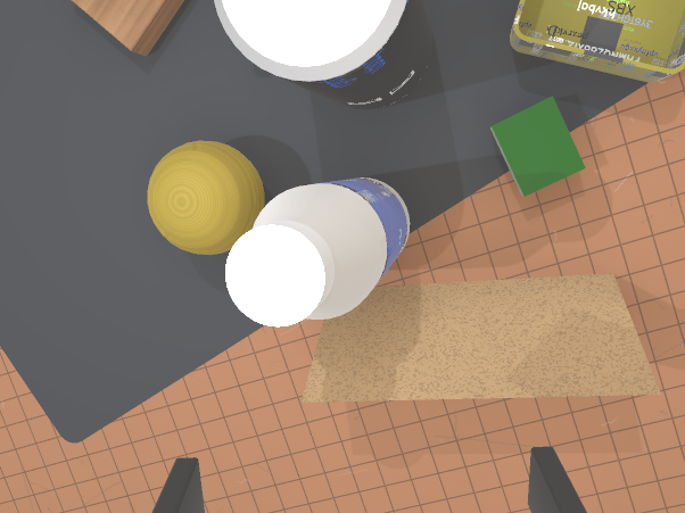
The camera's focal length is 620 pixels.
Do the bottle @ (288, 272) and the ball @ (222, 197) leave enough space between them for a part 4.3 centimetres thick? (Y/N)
N
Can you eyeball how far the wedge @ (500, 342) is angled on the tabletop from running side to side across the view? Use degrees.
5
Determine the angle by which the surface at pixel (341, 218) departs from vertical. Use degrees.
21
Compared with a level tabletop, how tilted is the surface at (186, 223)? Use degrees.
22
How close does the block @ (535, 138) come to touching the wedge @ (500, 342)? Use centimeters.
4.3
